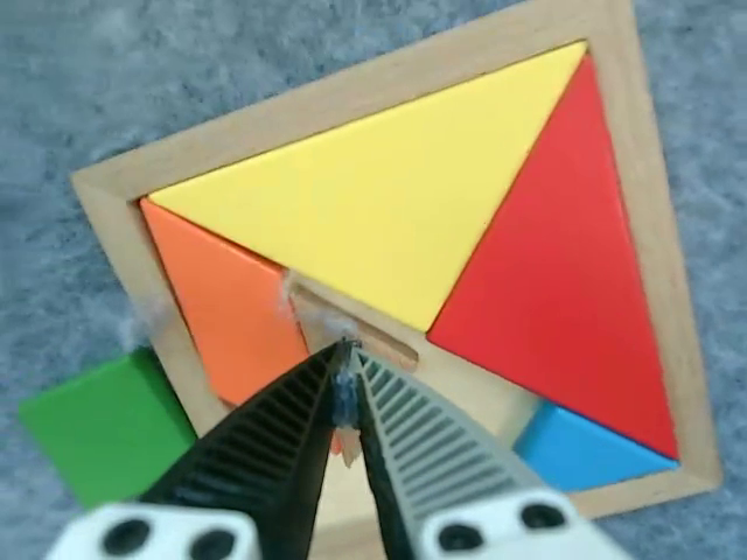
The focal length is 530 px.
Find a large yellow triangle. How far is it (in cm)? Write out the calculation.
Location: (374, 210)
Opposite edges: (364, 118), (436, 317)
Span in the image = sqrt((436 - 364)**2 + (317 - 118)**2) = 212 px
Physical span ~ 4.4 cm
Depth = focal length * physical span / span in the image = 530 * 4.4 / 212 = 11.0 cm
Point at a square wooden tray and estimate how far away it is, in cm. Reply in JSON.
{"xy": [350, 88], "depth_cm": 10.4}
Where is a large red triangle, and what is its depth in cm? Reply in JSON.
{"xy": [560, 292], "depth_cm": 11.2}
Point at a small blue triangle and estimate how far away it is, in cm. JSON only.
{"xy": [584, 449], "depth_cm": 12.3}
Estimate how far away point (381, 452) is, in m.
0.091
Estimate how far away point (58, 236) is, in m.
0.124
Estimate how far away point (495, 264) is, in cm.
11.1
